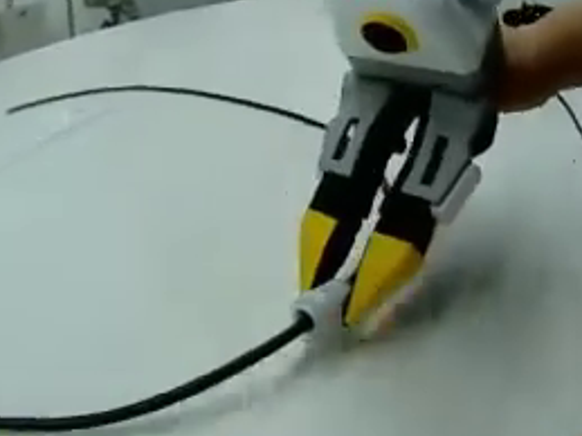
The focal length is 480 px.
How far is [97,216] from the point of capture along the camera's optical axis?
35.5 cm

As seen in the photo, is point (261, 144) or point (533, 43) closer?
point (533, 43)

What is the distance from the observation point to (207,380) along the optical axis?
206 mm

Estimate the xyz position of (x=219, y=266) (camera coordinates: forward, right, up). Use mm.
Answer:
(303, -46, -31)

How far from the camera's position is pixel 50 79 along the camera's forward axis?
773 millimetres

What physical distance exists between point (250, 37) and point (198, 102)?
483mm

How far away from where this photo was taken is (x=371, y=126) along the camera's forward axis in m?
0.245

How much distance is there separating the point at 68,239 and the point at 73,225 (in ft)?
0.062

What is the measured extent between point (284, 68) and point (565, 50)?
0.556 meters

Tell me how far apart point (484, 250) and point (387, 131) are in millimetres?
132

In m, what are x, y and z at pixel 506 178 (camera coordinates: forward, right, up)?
(0.422, 0.206, 0.039)

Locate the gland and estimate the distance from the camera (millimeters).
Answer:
(315, 311), 226 millimeters

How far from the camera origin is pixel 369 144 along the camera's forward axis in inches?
9.74

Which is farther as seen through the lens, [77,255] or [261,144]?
[261,144]

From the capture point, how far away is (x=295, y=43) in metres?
0.944

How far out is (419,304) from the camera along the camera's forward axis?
10.76 inches

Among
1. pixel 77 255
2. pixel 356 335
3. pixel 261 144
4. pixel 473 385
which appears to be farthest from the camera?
pixel 261 144

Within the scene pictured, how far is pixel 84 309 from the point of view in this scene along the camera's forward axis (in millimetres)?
264
